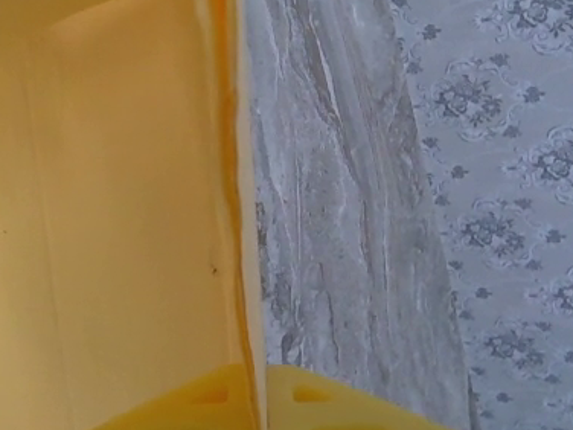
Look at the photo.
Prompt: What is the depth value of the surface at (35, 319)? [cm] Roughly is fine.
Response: roughly 15 cm

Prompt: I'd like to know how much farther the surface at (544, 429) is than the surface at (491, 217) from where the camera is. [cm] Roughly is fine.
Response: roughly 8 cm

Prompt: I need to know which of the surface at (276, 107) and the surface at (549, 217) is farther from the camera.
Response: the surface at (549, 217)

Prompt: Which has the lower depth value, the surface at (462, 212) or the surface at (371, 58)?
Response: the surface at (371, 58)

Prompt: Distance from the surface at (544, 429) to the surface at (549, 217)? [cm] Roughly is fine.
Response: roughly 22 cm

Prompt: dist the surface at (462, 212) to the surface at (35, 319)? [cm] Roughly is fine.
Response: roughly 41 cm

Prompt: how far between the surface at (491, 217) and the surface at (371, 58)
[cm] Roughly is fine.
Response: roughly 18 cm

